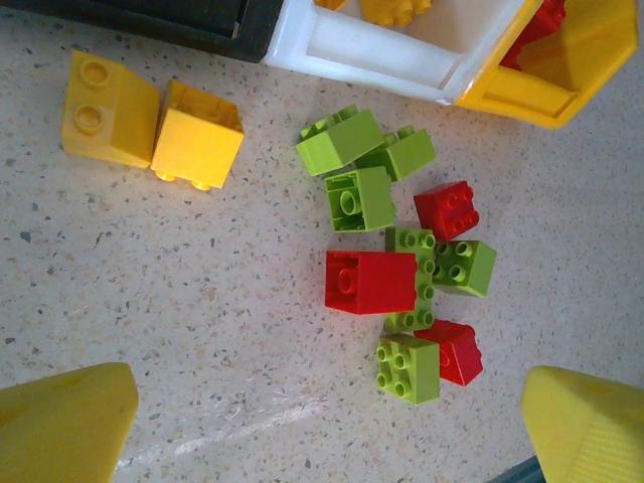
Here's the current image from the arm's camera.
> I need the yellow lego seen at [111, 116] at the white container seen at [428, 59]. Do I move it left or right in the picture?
right
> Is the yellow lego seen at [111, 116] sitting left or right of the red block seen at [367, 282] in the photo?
left
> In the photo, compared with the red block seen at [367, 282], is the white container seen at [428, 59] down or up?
up
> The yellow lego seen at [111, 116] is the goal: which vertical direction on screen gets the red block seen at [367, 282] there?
up
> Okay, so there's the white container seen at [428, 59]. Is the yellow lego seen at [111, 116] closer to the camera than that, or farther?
closer
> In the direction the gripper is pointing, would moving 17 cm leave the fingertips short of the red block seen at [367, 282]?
no
